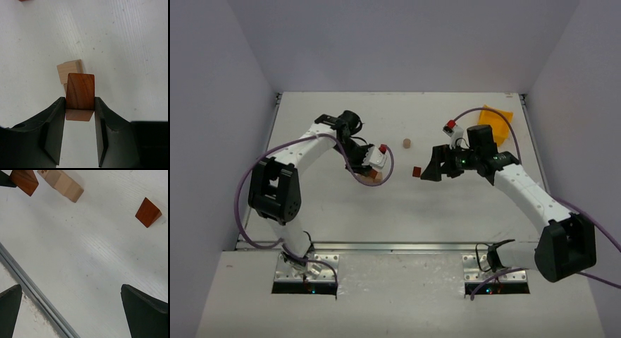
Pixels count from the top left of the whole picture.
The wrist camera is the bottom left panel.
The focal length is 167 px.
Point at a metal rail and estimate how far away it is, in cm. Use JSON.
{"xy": [20, 274], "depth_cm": 44.0}
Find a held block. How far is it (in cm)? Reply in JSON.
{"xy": [25, 179], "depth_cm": 26.3}
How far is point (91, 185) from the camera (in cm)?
30.8
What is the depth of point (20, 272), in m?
0.44
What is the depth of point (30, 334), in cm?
41.6
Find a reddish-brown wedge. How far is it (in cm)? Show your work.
Location: (147, 212)
Edge pixels: (140, 206), (155, 221)
Span in pixels = sqrt((155 - 140)**2 + (221 - 206)**2) = 21 px
Actual span ~ 3.1 cm
Distance from the camera = focal length * actual span / span in pixels = 167 * 3.1 / 21 = 24.7 cm
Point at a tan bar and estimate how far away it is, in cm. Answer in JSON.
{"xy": [60, 180], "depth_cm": 29.5}
